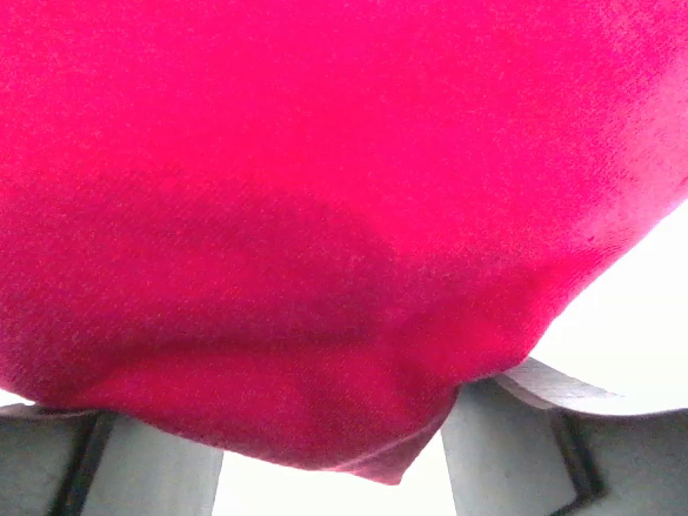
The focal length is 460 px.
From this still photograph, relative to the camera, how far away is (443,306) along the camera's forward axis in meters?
0.089

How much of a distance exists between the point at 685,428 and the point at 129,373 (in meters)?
0.076

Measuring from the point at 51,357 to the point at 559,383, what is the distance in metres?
0.084

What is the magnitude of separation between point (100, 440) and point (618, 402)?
75mm

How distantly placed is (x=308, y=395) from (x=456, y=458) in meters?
0.056

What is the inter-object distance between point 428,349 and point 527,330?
20mm

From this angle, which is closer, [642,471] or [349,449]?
[642,471]

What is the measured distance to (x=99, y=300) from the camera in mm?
70

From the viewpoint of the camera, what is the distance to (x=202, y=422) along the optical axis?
7.9cm

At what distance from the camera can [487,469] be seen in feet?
0.305

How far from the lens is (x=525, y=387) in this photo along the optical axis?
0.259 feet

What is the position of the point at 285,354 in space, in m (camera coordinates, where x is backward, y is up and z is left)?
(-0.082, -0.017, 0.011)

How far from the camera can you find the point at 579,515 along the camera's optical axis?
0.207ft

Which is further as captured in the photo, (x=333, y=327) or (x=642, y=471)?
(x=333, y=327)

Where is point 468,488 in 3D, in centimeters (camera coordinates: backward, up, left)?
(-10.5, -5.3, -2.9)

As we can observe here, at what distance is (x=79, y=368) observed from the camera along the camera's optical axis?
73 mm

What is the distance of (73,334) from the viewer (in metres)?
0.070

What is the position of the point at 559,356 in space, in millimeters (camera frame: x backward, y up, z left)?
(-178, -38, -84)

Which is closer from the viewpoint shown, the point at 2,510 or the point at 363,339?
the point at 2,510

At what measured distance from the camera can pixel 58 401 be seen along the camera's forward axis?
6.8 cm

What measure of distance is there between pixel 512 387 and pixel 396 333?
0.022 m
